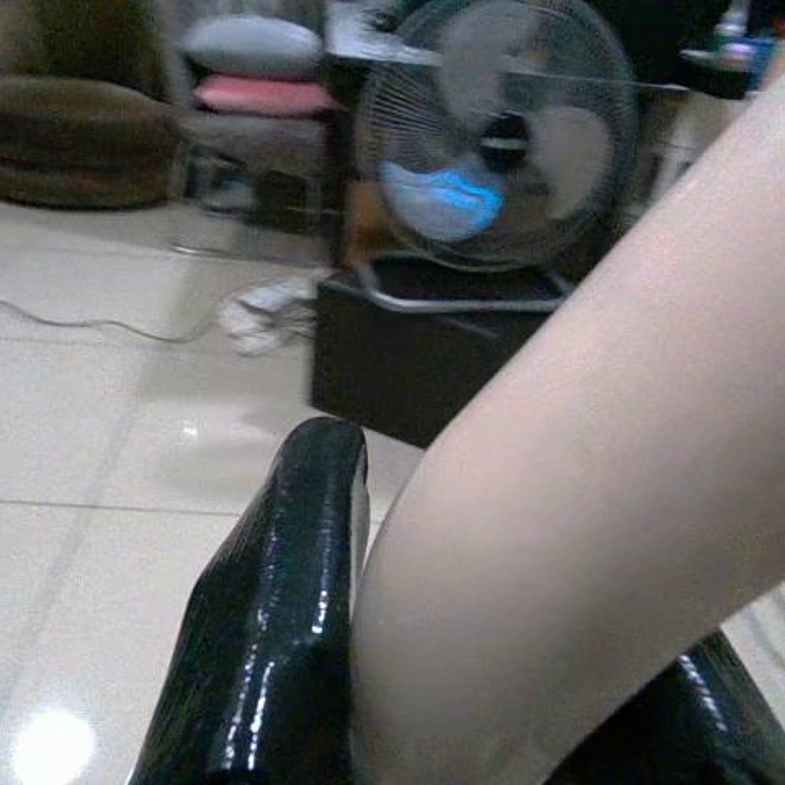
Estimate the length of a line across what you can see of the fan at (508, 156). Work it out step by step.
Actual span ≈ 42.0 cm
Endpoints: (358, 156), (632, 156)
Span in the image = 632 - 358 = 274 px
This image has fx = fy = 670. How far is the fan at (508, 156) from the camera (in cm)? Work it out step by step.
Depth = focal length * actual span / span in the image = 670 * 42.0 / 274 = 102.7 cm
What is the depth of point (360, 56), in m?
1.08
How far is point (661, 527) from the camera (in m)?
0.07
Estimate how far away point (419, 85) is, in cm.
96.9
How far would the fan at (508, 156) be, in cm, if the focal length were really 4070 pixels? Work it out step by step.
Depth = focal length * actual span / span in the image = 4070 * 42.0 / 274 = 623.9 cm
